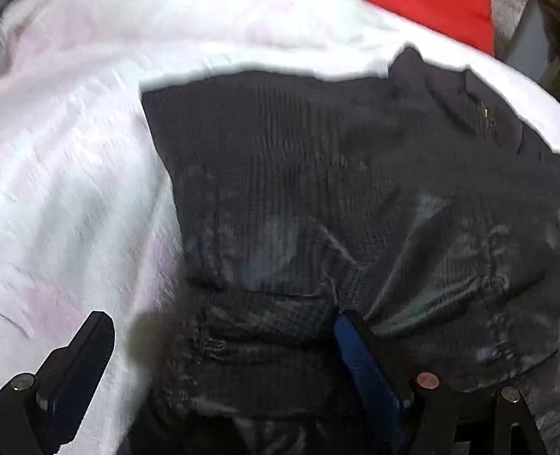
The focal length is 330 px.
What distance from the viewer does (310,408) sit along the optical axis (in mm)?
96

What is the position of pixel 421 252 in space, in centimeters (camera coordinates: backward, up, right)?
(-12.5, -1.0, 5.9)

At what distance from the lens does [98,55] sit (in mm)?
283

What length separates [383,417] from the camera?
0.072 meters

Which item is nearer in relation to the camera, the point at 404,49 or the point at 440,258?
the point at 440,258

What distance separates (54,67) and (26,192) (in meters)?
0.211

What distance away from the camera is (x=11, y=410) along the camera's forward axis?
0.045 m

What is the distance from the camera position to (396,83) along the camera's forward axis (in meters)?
0.249

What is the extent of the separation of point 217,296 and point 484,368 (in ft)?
0.372

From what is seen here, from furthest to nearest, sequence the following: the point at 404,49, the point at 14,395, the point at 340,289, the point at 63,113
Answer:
the point at 404,49 > the point at 63,113 > the point at 340,289 > the point at 14,395

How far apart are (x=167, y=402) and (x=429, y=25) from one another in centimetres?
68.6

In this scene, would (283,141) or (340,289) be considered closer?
(340,289)

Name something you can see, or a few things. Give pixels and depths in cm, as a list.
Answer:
- white bedspread [12, 209]: 15.1 cm

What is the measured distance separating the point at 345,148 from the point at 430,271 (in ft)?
0.222

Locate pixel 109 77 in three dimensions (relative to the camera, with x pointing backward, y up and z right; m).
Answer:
(-0.240, 0.137, -0.147)

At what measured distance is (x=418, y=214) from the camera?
13.3cm

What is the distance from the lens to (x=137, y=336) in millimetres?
126

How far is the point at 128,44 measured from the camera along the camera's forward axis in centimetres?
30.3
